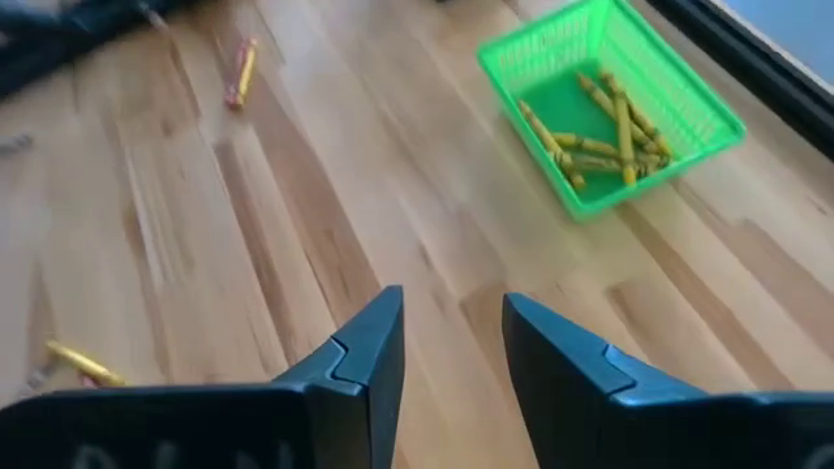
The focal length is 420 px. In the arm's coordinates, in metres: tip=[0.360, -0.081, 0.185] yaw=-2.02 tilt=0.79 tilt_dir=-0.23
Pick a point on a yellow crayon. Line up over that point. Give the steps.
Yellow crayon: pixel (87, 366)
Spot straight below the gripper: (502, 375)
Offset right in the image ≈ -0.327 m
Offset up in the image ≈ 0.009 m
Image right, in the arm's axes = (cos(yaw), sin(yaw)) = (cos(-2.02), sin(-2.02)) = (-0.434, -0.901)
Image up, in the arm's axes = (-sin(yaw), cos(yaw)) = (0.901, -0.434)
Move = offset right × image right + offset up × image up = -0.327 × (-0.434, -0.901) + 0.009 × (0.901, -0.434) = (0.150, 0.291) m
New position = tip + move = (0.360, -0.081) + (0.150, 0.291) = (0.510, 0.210) m
Length of the move = √(0.150² + 0.291²) = 0.327 m
Lined up before the move (within 0.02 m)? 0.327 ≥ 0.02, so no
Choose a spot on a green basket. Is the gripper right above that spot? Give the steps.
Green basket: pixel (594, 34)
Spot straight below the gripper: (502, 375)
Offset right in the image ≈ 0.091 m
Offset up in the image ≈ 0.251 m
Image right, in the arm's axes = (cos(yaw), sin(yaw)) = (cos(-2.02), sin(-2.02)) = (-0.434, -0.901)
Image up, in the arm's axes = (-sin(yaw), cos(yaw)) = (0.901, -0.434)
Move = offset right × image right + offset up × image up = 0.091 × (-0.434, -0.901) + 0.251 × (0.901, -0.434) = (0.187, -0.191) m
New position = tip + move = (0.360, -0.081) + (0.187, -0.191) = (0.547, -0.272) m
Length of the move = √(0.187² + (-0.191)²) = 0.267 m
Lined up (within 0.02 m)? 0.267 ≥ 0.02, so no
